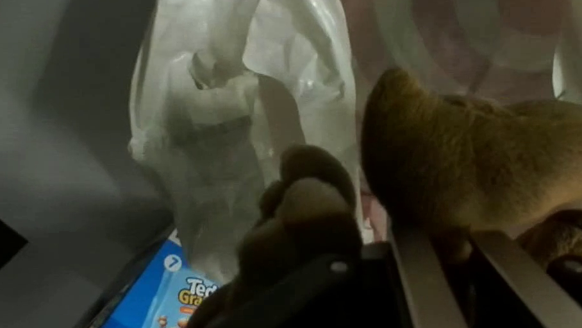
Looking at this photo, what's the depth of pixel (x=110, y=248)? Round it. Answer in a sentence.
The estimated depth of pixel (x=110, y=248) from the camera is 59 centimeters.
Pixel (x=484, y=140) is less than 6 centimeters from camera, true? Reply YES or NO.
NO
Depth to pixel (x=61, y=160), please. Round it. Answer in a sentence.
Measured from the camera, pixel (x=61, y=160) is 50 centimeters away.
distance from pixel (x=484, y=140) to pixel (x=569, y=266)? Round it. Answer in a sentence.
Pixel (x=569, y=266) lies at a distance from pixel (x=484, y=140) of about 4 centimeters.
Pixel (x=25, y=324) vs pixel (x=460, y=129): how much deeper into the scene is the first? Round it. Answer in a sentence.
The depth offset of pixel (x=25, y=324) relative to pixel (x=460, y=129) is 104 centimeters.
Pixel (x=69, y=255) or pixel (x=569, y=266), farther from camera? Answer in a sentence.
From the camera's viewpoint, the farther of pixel (x=69, y=255) and pixel (x=569, y=266) is pixel (x=69, y=255).
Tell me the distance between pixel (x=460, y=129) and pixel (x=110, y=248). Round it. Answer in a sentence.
In the real scene, pixel (x=460, y=129) and pixel (x=110, y=248) are separated by 54 centimeters, point to point.
